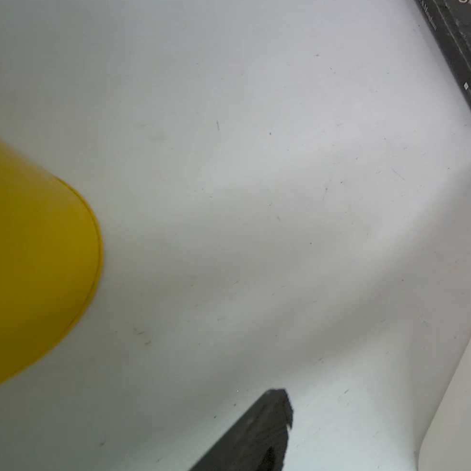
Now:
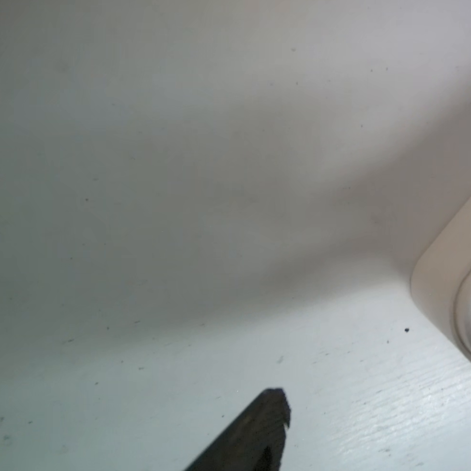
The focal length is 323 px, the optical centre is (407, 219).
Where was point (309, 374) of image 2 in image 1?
out of view
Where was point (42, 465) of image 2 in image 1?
out of view
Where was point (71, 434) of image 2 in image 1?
out of view
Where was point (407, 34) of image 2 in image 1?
[254, 350]
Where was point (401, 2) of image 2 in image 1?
[240, 317]
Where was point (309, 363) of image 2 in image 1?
out of view
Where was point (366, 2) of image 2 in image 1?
[197, 336]
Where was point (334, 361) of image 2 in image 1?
out of view
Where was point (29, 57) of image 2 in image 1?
out of view
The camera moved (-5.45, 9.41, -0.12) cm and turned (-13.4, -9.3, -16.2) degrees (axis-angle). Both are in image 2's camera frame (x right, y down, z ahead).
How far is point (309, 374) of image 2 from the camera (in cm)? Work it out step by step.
Same point in image 1: out of view, so can't triangulate
Estimated depth ≈ 15.6 cm
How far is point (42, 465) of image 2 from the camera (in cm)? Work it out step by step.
Same point in image 1: out of view, so can't triangulate
Estimated depth ≈ 13.3 cm
